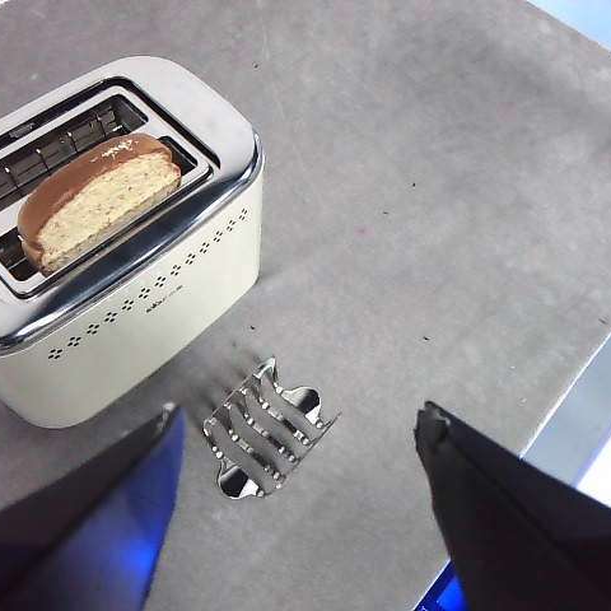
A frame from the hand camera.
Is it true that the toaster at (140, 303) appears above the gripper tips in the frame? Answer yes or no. Yes.
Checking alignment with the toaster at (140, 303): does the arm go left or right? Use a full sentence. The lateral correction needed for the toaster at (140, 303) is to the left.
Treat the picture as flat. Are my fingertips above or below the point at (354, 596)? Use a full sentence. In the picture, the fingertips are above the point at (354, 596).
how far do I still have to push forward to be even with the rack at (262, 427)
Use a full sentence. Projected onto the approach axis, the distance from the fingertips to the rack at (262, 427) comes to 32.1 cm.
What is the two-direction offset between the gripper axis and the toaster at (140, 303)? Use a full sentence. The sideways and vertical offset from the gripper's axis to the toaster at (140, 303) is 11.0 cm left and 6.5 cm down.
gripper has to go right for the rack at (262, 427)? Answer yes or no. no
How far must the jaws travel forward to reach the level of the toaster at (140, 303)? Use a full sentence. The remaining forward travel before the fingers are even with the toaster at (140, 303) is 25.6 cm.
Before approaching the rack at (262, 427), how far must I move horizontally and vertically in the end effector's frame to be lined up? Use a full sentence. To center the rack at (262, 427) on the tool axis, the gripper moves 3.5 cm left and 20.4 cm down.
